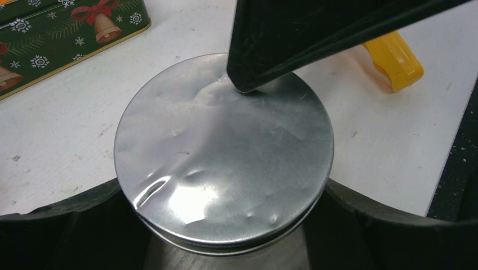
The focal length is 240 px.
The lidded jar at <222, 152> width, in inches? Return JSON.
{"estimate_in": 3.0}
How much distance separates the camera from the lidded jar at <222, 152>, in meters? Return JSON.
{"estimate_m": 0.085}
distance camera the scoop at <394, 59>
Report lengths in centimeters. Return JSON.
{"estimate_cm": 17.0}
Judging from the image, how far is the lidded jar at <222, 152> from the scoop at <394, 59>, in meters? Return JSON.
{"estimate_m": 0.156}
